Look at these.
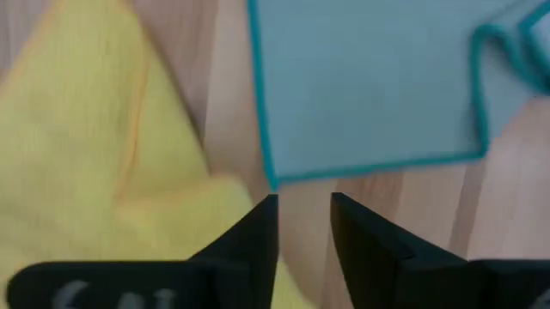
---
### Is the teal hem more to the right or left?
Right.

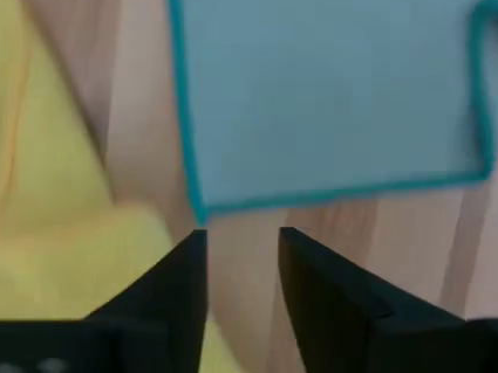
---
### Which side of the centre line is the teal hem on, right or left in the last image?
Right.

